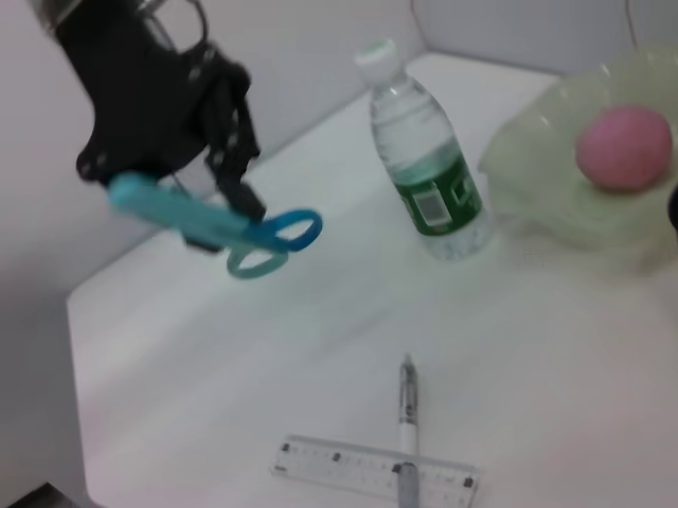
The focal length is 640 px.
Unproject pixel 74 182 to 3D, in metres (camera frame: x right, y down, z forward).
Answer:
(-0.335, -0.091, 0.800)

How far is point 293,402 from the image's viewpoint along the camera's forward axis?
0.489 m

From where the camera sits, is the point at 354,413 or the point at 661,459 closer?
the point at 661,459

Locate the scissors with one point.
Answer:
[213,224]

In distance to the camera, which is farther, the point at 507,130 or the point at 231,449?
the point at 507,130

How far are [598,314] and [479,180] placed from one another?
0.220 metres

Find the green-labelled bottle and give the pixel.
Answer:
[424, 170]

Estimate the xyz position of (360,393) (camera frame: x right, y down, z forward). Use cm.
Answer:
(1.1, 10.0, 46.5)

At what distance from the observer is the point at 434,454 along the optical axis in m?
0.397

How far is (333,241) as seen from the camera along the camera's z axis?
64.4 centimetres

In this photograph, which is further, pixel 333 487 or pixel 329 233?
pixel 329 233

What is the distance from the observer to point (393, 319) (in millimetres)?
511

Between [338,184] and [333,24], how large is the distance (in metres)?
0.264

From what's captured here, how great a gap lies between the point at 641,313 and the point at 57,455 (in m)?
0.823

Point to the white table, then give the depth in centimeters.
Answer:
(319, 350), 52.2 centimeters

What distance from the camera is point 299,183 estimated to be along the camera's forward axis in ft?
2.577

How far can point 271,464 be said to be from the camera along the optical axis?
1.480 ft

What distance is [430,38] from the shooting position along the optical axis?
2.977 ft

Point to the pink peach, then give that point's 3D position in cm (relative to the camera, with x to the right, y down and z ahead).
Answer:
(624, 146), at (20.2, -7.9, 46.9)

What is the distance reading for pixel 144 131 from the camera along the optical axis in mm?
365

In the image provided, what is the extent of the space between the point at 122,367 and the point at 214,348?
0.112 m
